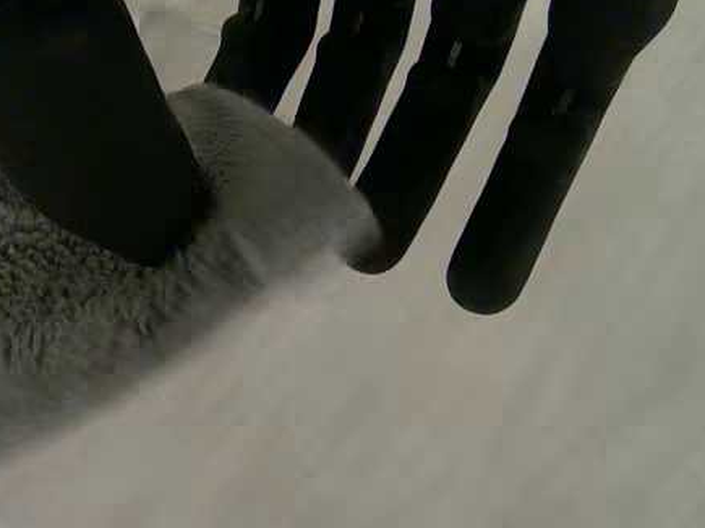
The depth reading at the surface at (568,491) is 17.8 inches.
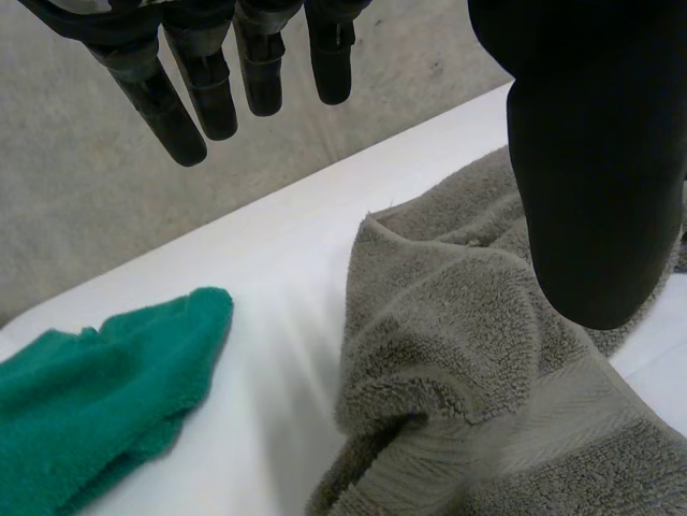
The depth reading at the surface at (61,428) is 9.8 inches.
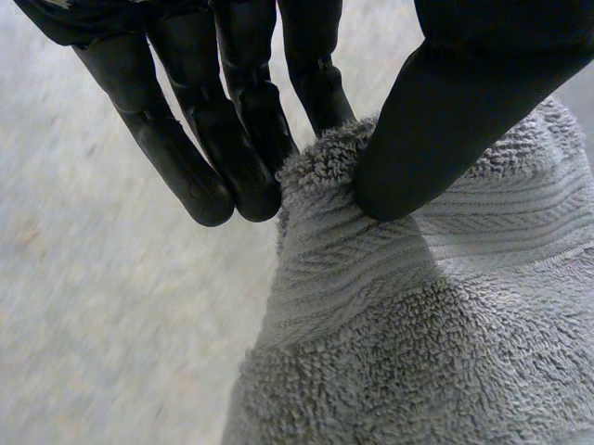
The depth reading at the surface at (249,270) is 23.5 inches.
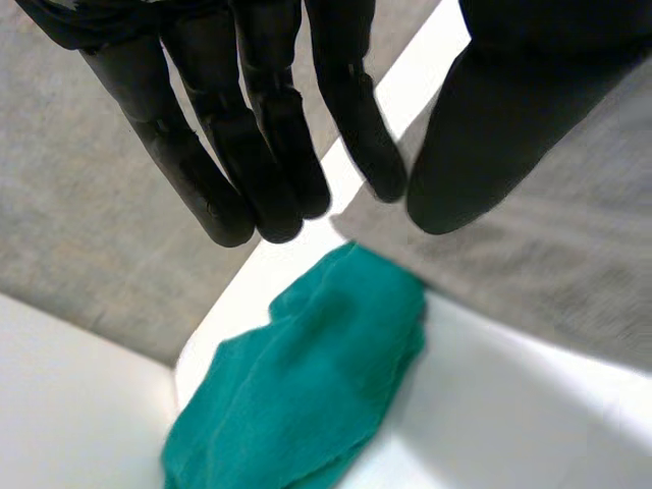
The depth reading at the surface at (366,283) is 13.0 inches.
